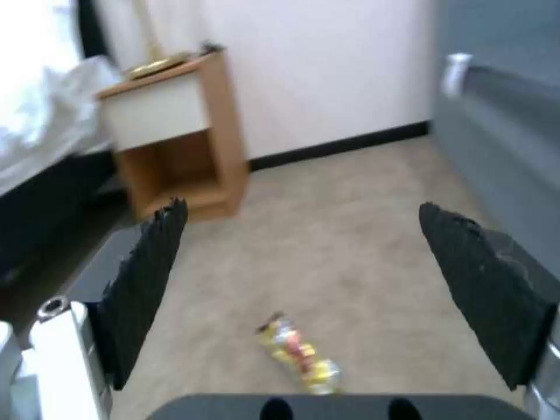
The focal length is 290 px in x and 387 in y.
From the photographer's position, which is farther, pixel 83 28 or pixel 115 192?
pixel 115 192

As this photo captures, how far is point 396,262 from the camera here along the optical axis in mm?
761

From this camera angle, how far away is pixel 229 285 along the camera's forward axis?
0.839 meters

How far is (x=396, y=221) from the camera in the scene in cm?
88.2

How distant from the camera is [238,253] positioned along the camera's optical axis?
37.02 inches

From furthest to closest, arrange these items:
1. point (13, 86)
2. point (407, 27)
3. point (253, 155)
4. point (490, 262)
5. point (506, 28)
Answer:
point (253, 155) → point (407, 27) → point (506, 28) → point (13, 86) → point (490, 262)

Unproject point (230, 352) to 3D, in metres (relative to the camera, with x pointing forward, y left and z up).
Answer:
(0.671, 0.119, -0.249)

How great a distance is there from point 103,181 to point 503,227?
1.303 metres

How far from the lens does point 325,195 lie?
1088mm

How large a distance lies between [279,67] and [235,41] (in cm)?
19.8

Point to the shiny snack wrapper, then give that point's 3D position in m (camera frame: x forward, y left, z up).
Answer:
(300, 357), at (0.610, -0.041, -0.235)

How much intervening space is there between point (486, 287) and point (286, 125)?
124.7 cm

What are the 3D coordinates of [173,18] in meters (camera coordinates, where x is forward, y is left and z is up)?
(1.189, 0.452, 0.609)

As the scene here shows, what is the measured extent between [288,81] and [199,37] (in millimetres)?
404

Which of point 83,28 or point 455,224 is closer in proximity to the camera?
point 455,224

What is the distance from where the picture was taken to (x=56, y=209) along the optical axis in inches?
35.47

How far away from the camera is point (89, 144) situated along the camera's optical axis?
39.44 inches

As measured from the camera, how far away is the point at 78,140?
90.7 cm
